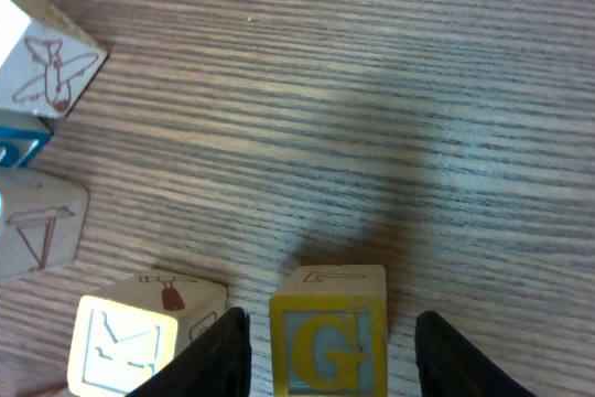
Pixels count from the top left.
Prompt: An arrow drawn on the photo from the yellow cube at column 328, row 302 to the white cube at column 47, row 56 points which way horizontally, right or left?
Options: right | left
Response: left

Prompt: To slide the white cube at column 47, row 56 until it touches the yellow cube at column 328, row 302, which way, left or right, must the white cube at column 47, row 56 be pushed as seen in the image?
Options: left | right
Response: right

Prompt: Starting a slow downward pan at the top of the picture, which would a viewer see before the other: the white cube at column 47, row 56 or the yellow cube at column 328, row 302?
Options: the white cube | the yellow cube
Response: the white cube

